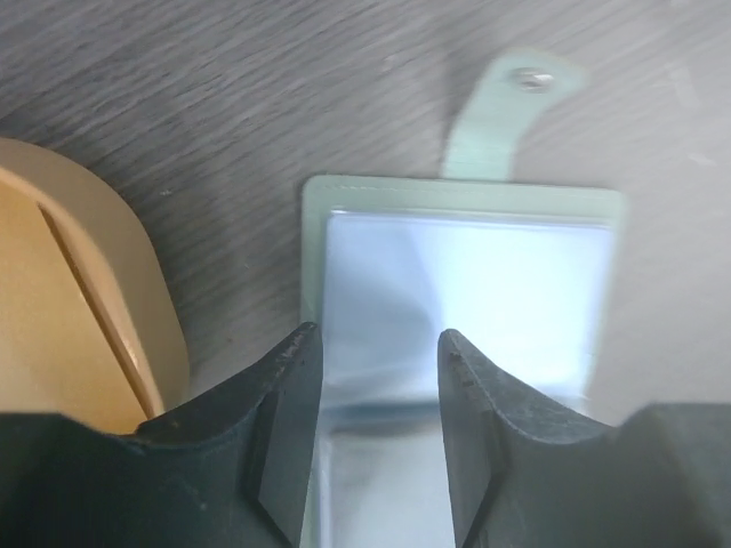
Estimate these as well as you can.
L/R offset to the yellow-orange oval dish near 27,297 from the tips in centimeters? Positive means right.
-9.5

